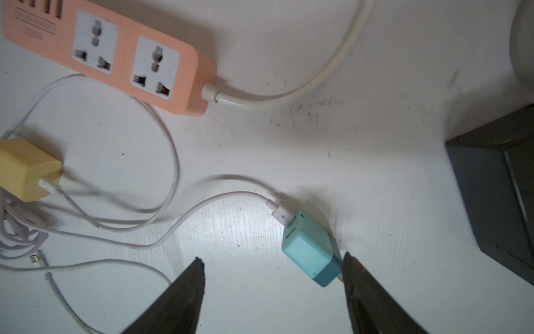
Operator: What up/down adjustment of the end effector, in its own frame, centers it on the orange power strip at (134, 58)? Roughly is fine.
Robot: 9 centimeters up
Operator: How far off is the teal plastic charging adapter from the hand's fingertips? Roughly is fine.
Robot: about 5 centimeters
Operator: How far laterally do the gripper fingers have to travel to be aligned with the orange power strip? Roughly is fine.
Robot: 10 centimeters to the left
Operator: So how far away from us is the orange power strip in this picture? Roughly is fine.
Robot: about 14 centimeters
